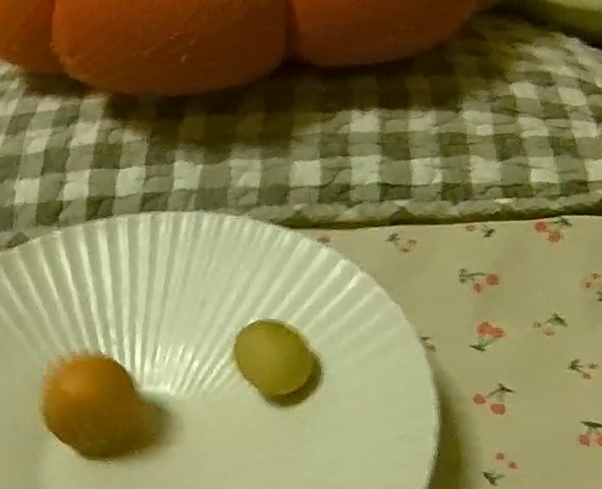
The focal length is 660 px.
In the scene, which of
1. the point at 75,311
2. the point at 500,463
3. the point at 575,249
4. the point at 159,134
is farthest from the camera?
the point at 159,134

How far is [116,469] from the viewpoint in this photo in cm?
22.4

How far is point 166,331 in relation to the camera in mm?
265

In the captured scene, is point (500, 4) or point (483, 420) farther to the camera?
point (500, 4)

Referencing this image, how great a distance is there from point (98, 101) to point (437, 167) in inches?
7.74

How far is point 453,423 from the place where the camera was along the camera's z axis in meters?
0.24

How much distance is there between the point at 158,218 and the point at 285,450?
0.12m

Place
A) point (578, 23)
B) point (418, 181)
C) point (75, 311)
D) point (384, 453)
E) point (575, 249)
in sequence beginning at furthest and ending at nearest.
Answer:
point (578, 23) → point (418, 181) → point (575, 249) → point (75, 311) → point (384, 453)

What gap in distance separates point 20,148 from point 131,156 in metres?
0.07

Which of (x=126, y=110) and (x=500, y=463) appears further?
(x=126, y=110)

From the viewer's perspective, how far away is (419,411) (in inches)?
7.76

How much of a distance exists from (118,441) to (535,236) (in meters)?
0.21

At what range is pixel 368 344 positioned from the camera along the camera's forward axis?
23.0 cm

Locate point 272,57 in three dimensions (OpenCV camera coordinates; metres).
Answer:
(-0.013, -0.096, 0.332)

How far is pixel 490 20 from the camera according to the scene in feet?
1.49

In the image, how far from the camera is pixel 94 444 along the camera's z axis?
0.729 feet

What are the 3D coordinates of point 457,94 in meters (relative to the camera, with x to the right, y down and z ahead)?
(0.087, -0.085, 0.359)

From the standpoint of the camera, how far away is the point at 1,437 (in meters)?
0.23

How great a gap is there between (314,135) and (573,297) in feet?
0.50

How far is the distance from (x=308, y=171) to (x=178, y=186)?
2.64 inches

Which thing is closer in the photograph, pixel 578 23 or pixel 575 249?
pixel 575 249

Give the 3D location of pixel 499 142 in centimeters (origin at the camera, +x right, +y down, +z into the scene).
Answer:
(10.3, -5.5, 33.4)

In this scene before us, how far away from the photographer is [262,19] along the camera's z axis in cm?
31.6
